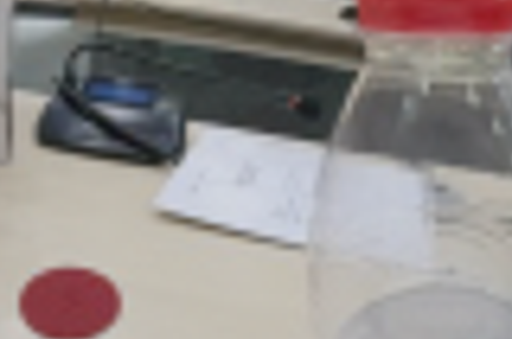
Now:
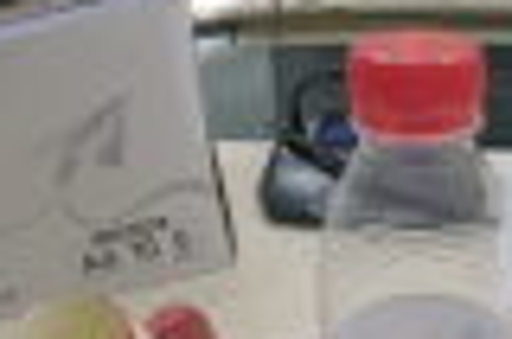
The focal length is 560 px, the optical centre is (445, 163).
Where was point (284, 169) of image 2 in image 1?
[55, 111]
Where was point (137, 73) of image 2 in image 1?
out of view
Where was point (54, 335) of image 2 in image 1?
out of view
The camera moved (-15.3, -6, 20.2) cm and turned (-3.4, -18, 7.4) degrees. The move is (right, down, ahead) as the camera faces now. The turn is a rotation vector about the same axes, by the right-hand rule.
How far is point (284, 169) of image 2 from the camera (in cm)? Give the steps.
Match in image 1: (55, 111)
Lens distortion: too large to triangulate
Estimated depth ≈ 51.6 cm
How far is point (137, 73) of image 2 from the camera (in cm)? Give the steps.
Match in image 1: out of view, so can't triangulate
Estimated depth ≈ 32.1 cm
